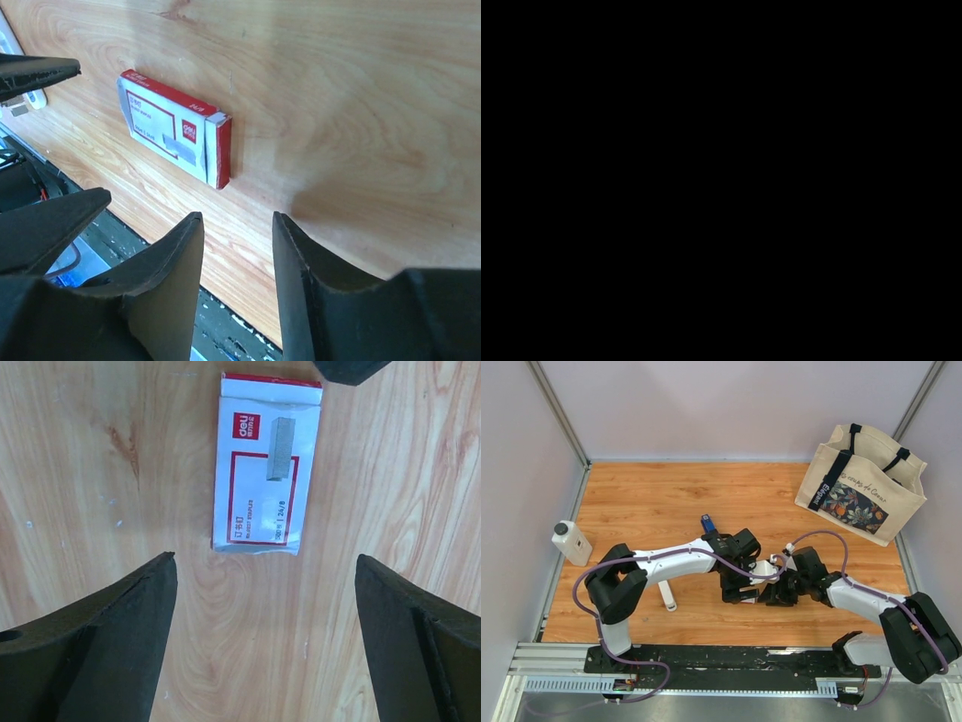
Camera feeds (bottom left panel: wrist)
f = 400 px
> What gripper opening do I need for the staple box at column 267, row 489?
1.5 in
> How long would the staple box at column 267, row 489 be if I held it up to a ruler?
3.0 in
> Can you measure the staple box at column 267, row 489 to the table at column 56, row 430?
3.5 in
